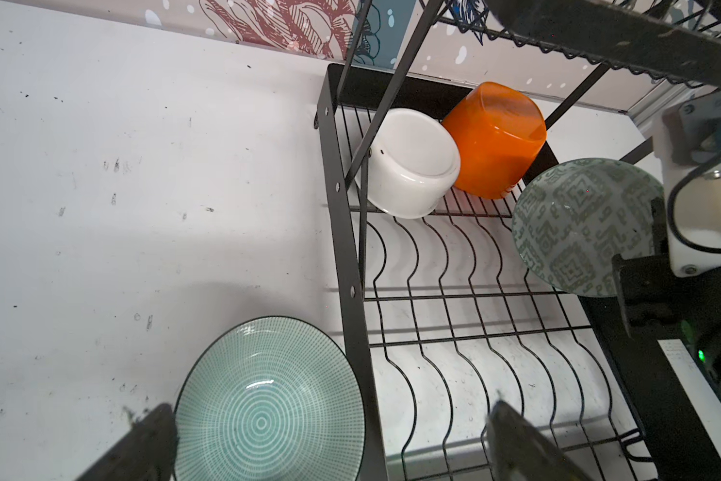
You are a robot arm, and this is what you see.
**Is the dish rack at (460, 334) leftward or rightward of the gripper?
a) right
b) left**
a)

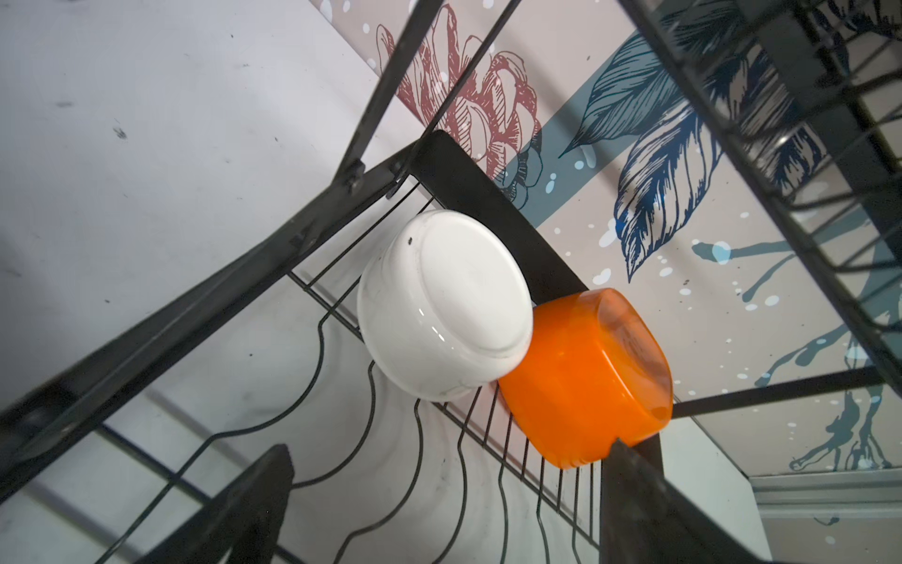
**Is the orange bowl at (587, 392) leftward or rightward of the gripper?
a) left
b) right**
b)

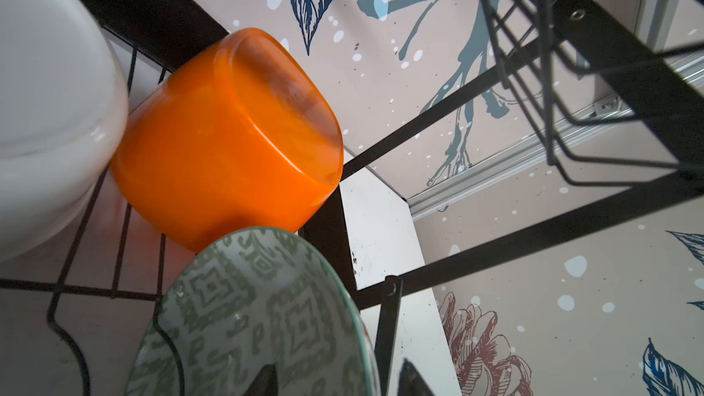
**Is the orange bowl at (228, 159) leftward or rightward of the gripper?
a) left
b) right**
a)

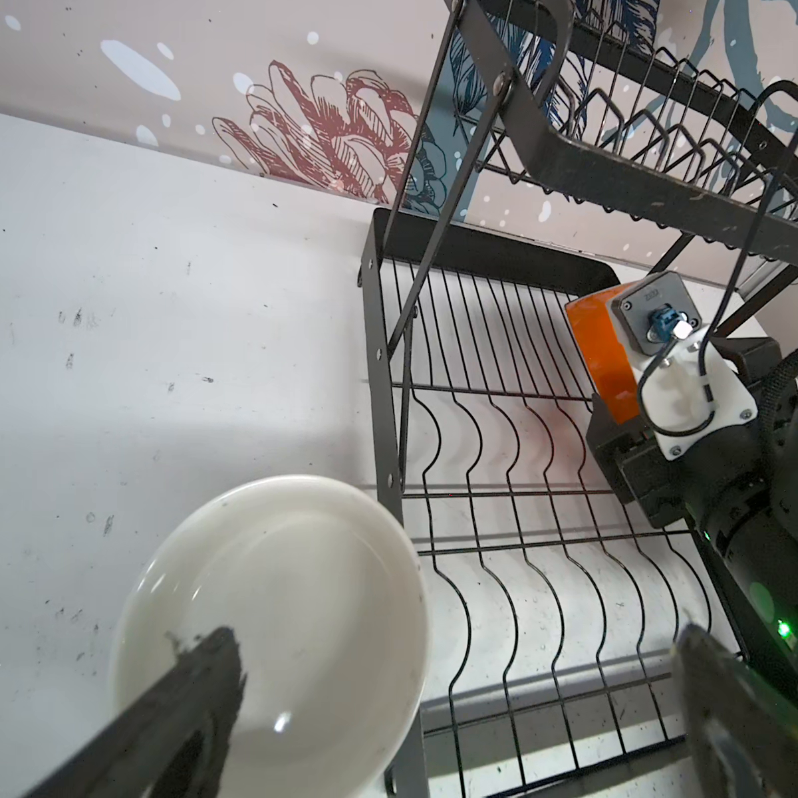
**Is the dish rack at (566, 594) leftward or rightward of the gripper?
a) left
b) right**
b)

